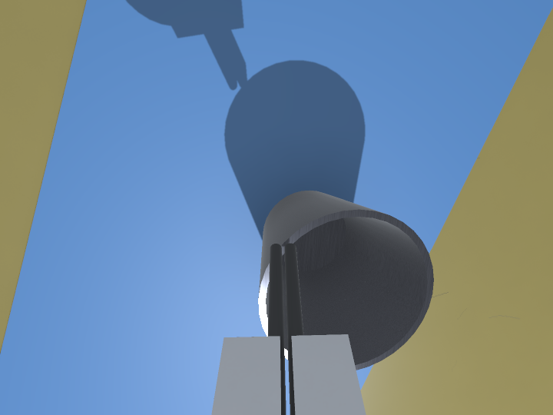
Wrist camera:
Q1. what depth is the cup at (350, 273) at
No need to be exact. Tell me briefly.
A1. Roughly 22 centimeters.

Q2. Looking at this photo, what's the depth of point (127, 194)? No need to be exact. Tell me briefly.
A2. 21 centimeters.

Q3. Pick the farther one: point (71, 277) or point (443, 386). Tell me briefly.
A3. Point (443, 386) is further away.

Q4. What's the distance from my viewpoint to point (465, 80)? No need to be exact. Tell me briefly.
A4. Around 22 centimeters.

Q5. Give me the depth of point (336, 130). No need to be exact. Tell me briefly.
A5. Point (336, 130) sits about 22 centimeters away.

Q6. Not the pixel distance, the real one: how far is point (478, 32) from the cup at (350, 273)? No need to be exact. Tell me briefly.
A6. That's roughly 16 centimeters.

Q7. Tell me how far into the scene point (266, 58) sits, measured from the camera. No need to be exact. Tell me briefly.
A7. I'd say 20 centimeters.

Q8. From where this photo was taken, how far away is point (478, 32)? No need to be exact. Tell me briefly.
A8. That's 22 centimeters.

